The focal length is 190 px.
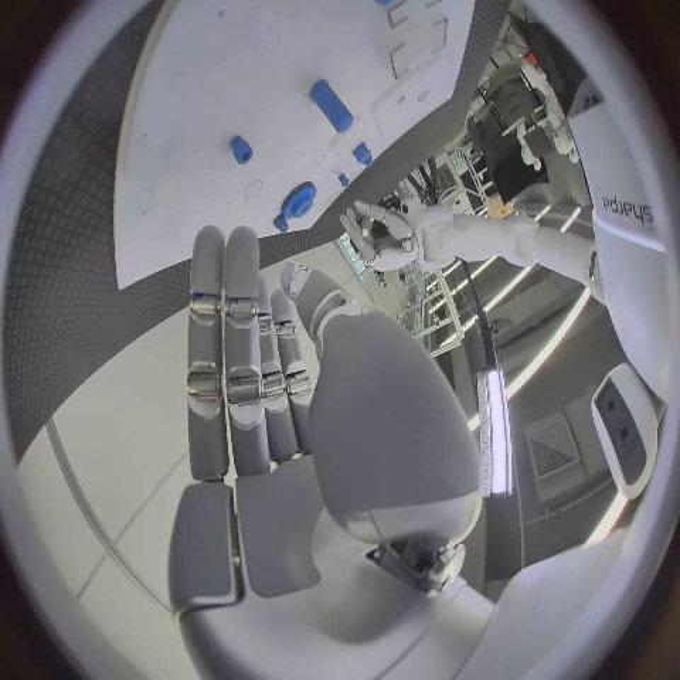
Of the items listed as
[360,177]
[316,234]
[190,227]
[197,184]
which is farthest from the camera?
[316,234]

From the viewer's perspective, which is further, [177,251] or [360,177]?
[360,177]

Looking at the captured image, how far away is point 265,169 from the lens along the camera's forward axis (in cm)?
16.5

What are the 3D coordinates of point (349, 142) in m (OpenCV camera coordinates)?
(0.021, -0.212, 0.206)

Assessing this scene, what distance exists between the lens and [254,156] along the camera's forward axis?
13.8 centimetres

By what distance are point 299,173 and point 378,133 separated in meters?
0.134

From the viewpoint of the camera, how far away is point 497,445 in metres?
0.456

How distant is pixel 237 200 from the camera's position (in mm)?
175

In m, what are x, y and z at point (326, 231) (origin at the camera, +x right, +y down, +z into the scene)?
(-0.024, -0.274, 0.577)

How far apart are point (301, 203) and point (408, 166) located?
0.405 meters

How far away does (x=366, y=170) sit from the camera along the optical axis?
335 mm

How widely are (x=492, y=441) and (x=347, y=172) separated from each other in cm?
74.0

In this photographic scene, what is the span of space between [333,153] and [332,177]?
2.38 inches

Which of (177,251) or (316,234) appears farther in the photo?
(316,234)

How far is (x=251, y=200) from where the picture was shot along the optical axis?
195 mm

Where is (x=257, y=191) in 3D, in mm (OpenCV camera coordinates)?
(-90, -137, 189)

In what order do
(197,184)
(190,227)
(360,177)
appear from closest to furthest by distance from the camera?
(197,184), (190,227), (360,177)

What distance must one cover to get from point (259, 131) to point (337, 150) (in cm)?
13.3

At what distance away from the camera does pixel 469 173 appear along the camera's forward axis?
1.993m

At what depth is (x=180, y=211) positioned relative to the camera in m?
0.125

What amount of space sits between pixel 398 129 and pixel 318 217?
0.224m

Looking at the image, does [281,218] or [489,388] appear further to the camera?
[489,388]

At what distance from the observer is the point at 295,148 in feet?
0.538
